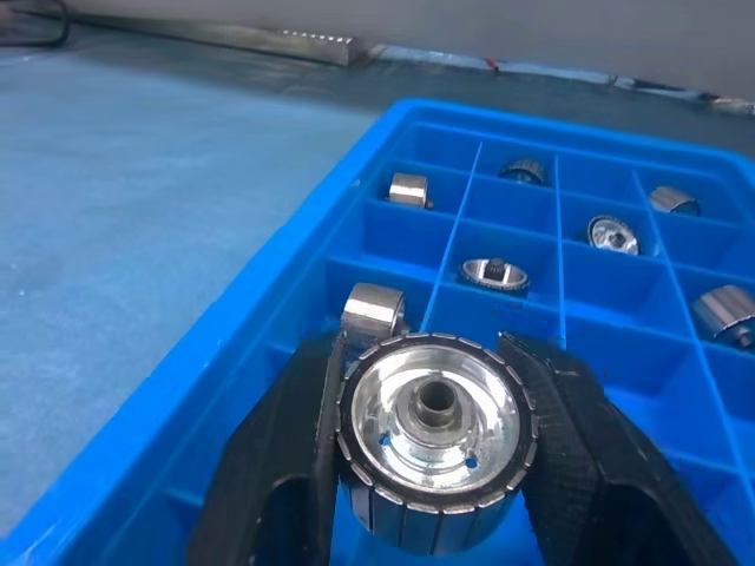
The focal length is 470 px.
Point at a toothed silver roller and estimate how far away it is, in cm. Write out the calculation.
Position in the image: (439, 421)
Endpoints: (339, 444), (536, 444)
Span in pixels = 536 − 339 = 197 px
Physical span ≈ 3.1 cm
Distance = focal length × physical span / span in pixels = 470 × 3.1 / 197 = 7.4 cm
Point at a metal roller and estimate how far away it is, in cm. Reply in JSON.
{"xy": [667, 199], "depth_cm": 28.7}
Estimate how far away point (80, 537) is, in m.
0.09
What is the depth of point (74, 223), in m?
0.29
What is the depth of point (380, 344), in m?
0.09
